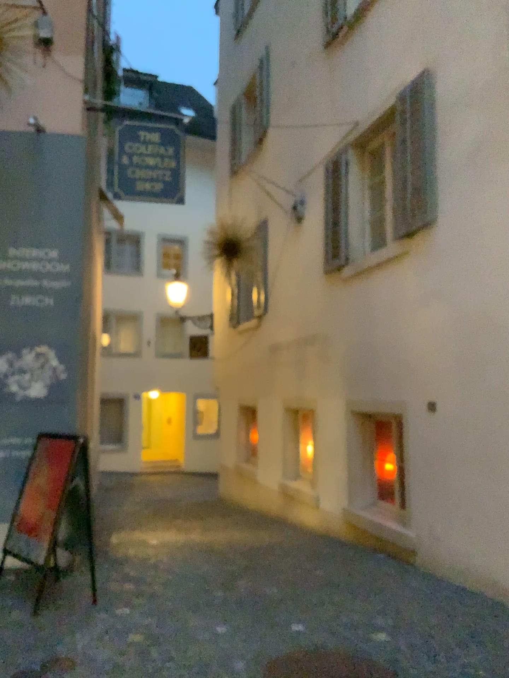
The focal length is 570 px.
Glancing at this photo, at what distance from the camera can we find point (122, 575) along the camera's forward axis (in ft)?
14.7

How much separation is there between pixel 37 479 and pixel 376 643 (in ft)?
7.98

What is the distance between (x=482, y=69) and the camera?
4.28 metres

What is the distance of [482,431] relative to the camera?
4203 mm

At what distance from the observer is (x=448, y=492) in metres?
4.55

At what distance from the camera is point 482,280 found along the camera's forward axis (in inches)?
166

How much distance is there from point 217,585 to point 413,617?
1.46m

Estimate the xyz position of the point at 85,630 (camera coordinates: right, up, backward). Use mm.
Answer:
(-997, -1767, -3383)

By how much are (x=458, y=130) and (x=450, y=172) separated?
331 mm

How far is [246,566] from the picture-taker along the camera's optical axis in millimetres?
4875

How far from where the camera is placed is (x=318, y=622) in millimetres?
3686

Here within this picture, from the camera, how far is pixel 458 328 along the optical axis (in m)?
4.48

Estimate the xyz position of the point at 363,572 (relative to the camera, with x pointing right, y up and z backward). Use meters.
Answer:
(0.92, -2.01, -4.78)

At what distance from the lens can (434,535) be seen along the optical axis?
15.4 feet

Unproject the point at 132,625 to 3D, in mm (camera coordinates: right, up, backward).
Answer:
(-741, -1799, -3506)
